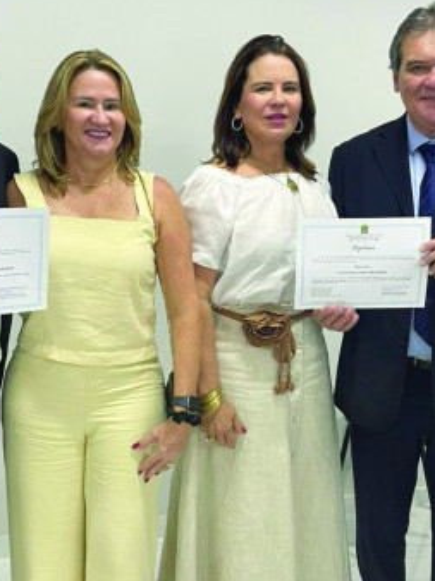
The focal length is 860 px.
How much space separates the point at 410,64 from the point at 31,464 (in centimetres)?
129

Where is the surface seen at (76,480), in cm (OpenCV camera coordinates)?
(-32, 43, 194)

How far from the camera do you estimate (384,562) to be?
2324 millimetres

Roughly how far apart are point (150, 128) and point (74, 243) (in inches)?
44.5

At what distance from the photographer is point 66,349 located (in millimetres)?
1864

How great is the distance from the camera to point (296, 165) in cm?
222

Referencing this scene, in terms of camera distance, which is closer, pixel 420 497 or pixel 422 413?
pixel 422 413

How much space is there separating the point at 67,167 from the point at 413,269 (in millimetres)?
831

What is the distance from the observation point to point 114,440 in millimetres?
1904

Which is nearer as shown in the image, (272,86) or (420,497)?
(272,86)

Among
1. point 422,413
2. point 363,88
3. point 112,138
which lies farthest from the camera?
point 363,88

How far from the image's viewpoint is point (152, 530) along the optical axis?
1.99m

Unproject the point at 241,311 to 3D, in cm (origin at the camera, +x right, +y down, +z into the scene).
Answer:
(6, 5, 214)

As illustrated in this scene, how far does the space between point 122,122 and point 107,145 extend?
7 centimetres

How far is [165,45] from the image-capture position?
9.29 feet

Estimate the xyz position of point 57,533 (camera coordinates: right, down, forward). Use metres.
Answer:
(-0.36, 0.55, 1.94)

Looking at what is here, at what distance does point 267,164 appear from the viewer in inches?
85.2

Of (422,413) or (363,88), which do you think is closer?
(422,413)

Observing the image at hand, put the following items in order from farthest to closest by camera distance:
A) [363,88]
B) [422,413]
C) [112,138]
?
[363,88], [422,413], [112,138]

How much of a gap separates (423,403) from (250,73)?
0.93 meters

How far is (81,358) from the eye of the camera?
187cm

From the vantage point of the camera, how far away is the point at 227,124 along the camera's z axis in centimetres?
216

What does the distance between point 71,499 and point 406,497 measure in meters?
0.93
